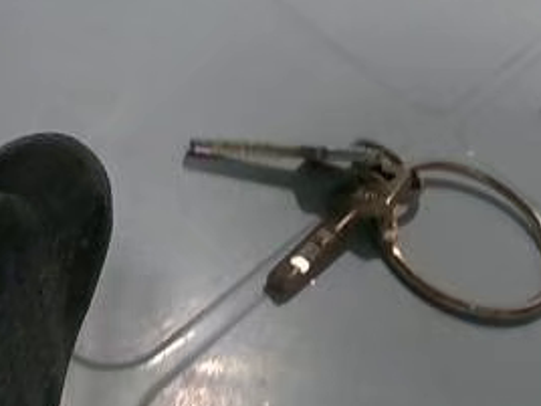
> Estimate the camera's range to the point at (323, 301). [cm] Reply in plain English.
It's about 16 cm away.
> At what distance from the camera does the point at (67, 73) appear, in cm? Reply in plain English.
About 19 cm from the camera.
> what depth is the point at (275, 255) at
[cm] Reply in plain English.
Around 16 cm.
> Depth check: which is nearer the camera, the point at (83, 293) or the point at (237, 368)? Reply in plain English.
The point at (83, 293) is the nearer one.
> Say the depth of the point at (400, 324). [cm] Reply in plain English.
16 cm or so.
